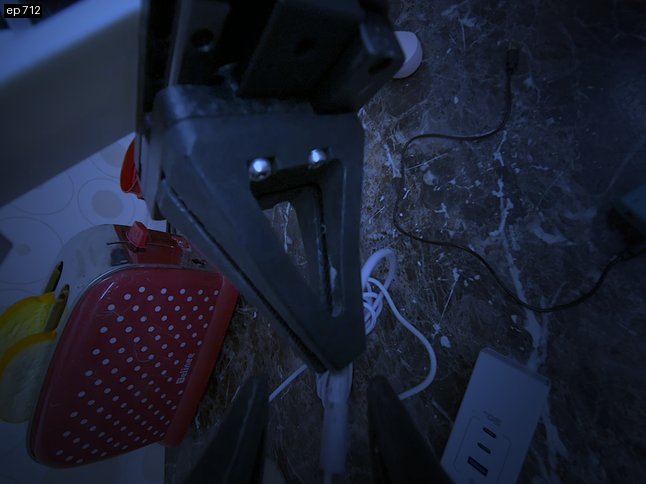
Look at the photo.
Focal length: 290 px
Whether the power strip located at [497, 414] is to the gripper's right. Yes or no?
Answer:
Yes
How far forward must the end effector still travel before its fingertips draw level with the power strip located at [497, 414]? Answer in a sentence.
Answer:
To be level with the power strip located at [497, 414], the gripper must still advance 0.062 meters.
